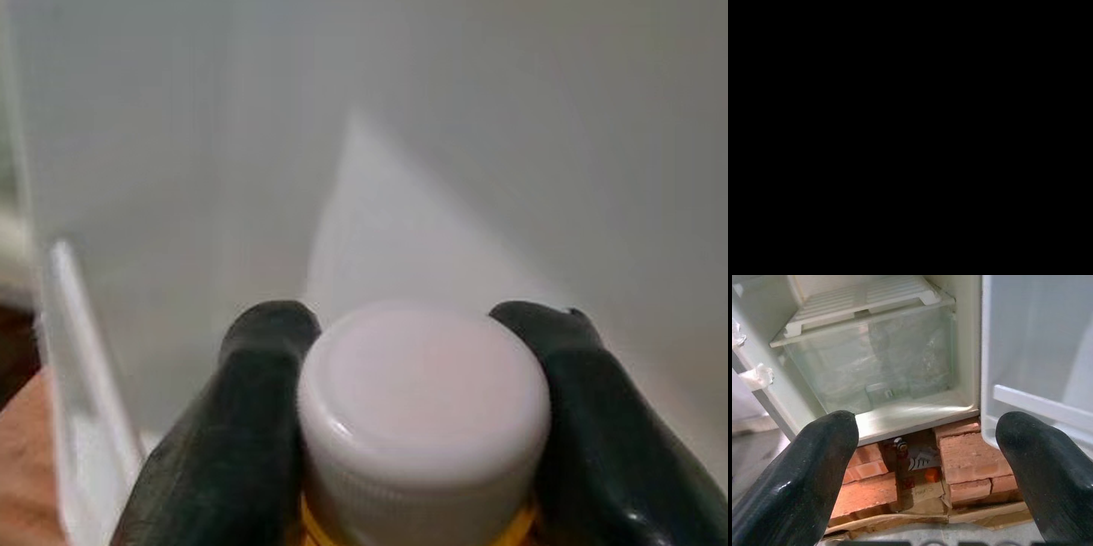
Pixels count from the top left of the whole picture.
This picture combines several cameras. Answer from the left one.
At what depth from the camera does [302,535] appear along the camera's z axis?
6.5 centimetres

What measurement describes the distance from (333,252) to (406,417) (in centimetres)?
17.4

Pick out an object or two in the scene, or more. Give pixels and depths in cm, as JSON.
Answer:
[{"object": "white cap", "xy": [420, 414], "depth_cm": 6.2}]

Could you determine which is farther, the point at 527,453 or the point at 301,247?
the point at 301,247

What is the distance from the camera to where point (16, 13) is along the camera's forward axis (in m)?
0.196

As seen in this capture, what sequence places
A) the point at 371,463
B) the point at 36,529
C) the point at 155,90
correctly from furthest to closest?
the point at 36,529 > the point at 155,90 > the point at 371,463

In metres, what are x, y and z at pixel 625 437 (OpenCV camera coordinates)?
(0.026, 0.016, 0.061)

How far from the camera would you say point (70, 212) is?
0.765 ft

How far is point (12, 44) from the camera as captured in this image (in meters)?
0.200

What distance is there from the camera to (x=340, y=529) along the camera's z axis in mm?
64

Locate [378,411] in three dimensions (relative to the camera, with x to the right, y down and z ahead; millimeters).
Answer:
(1, 14, 62)

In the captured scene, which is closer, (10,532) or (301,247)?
(301,247)

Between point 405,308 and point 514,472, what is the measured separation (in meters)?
0.024

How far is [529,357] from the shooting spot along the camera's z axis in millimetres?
70

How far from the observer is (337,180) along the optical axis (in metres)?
0.220

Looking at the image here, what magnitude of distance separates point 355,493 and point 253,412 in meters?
0.013

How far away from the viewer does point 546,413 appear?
0.214 ft

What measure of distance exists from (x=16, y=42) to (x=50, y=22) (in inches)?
0.54
